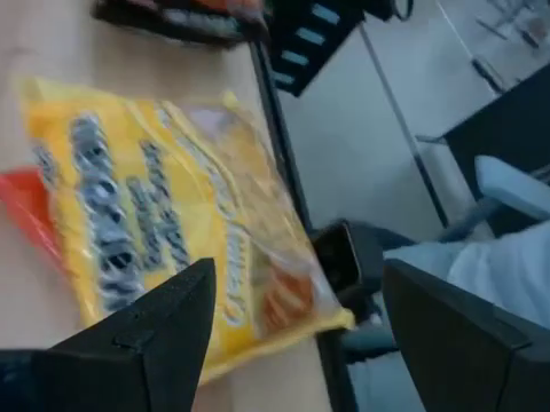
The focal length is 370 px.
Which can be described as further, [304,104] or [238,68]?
[304,104]

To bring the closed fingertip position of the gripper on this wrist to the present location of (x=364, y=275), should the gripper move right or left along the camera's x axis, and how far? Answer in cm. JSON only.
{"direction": "right", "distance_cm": 4.3}

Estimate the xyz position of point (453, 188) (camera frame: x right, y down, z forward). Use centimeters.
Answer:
(106.5, -10.6, 223.9)

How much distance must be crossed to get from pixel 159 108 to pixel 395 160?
80.28 inches

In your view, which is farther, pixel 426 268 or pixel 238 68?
pixel 426 268

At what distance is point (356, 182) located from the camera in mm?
1783

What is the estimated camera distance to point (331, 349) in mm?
240

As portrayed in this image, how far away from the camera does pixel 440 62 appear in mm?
3203

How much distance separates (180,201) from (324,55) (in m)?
0.526

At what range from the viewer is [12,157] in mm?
195

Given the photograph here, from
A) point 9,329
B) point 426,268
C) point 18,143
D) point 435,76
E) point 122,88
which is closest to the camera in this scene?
point 9,329

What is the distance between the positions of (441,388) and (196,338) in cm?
5.4

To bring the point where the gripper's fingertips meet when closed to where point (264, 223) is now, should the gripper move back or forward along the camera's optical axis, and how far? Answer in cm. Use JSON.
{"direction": "forward", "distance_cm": 6.1}

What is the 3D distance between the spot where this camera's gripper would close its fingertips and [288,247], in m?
0.063

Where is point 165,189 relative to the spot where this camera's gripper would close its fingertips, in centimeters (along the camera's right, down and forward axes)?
(-5.3, -2.7, 4.3)

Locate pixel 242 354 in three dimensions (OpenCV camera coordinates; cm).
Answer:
(-1.3, 5.8, 14.4)

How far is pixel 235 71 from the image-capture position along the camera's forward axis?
33.0 cm

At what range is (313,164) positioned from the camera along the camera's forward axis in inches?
65.99

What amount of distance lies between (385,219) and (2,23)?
5.556 feet

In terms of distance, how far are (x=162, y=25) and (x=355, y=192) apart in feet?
5.032

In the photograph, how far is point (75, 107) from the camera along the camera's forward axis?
14.8 cm

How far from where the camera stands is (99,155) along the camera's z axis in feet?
0.475

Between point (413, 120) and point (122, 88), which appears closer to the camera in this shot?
point (122, 88)

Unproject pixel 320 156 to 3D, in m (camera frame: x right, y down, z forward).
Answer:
(0.208, -0.231, 1.736)

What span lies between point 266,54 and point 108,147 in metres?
0.261

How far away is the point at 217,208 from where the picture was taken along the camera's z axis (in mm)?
161

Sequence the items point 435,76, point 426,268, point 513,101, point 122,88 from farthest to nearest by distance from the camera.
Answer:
point 435,76 > point 513,101 > point 426,268 > point 122,88
